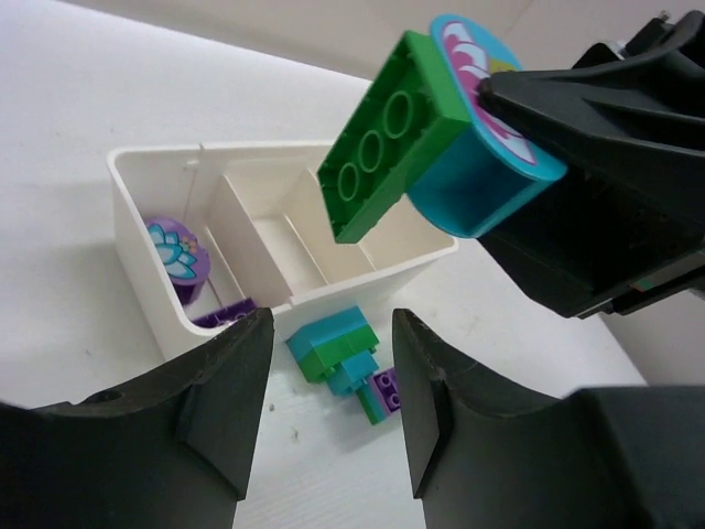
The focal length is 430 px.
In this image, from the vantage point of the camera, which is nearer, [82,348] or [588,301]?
[588,301]

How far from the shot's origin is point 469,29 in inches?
5.34

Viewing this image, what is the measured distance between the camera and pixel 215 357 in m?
0.10

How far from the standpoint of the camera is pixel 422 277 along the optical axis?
505 mm

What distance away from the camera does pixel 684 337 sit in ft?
2.04

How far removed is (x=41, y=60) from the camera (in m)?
0.40

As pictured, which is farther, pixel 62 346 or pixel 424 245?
pixel 424 245

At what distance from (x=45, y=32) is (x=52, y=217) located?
9.38 inches

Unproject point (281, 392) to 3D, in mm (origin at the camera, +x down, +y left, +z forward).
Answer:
(95, 57, 335)

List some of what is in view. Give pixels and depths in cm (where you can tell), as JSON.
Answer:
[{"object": "green brick", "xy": [391, 132], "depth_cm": 12.6}, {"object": "teal rounded brick", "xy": [474, 165], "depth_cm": 13.2}, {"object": "purple brick", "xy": [226, 315]}, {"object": "white tray", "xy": [144, 254], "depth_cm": 25.3}]

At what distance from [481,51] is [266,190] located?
0.28 meters

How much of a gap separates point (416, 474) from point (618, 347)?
0.68 metres

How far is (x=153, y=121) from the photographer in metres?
0.43

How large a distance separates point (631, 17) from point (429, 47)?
2.386ft

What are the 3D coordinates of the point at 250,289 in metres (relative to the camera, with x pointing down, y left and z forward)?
(0.015, 0.084, 0.348)

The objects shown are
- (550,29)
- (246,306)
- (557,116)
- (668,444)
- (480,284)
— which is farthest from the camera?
(550,29)

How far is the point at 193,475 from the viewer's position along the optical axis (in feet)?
0.24

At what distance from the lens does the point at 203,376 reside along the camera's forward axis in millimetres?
86
